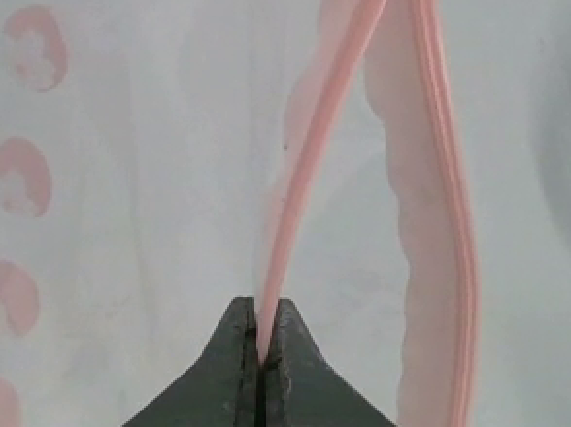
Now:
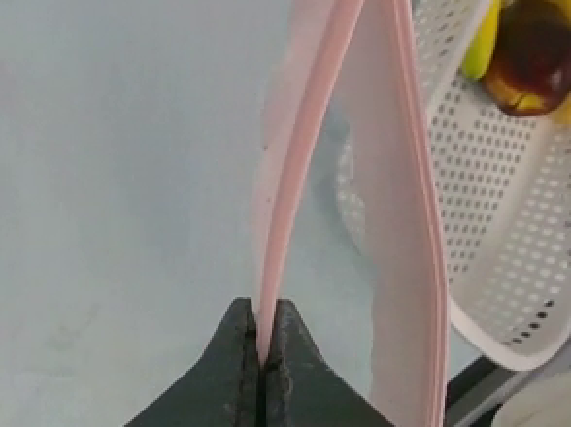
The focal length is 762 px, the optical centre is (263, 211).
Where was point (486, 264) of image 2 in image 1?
out of view
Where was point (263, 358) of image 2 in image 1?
on the gripper
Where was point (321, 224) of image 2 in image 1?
out of view
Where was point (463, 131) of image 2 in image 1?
out of view
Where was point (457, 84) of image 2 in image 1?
out of view
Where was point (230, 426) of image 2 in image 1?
on the gripper
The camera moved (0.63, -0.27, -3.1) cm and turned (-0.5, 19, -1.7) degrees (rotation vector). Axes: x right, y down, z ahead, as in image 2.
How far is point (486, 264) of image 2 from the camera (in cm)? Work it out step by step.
In image 1: out of view, so can't triangulate
Depth ≈ 61.0 cm
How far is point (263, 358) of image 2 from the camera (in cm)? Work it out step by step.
In image 1: it moves with the camera, so can't triangulate
Depth ≈ 11.2 cm
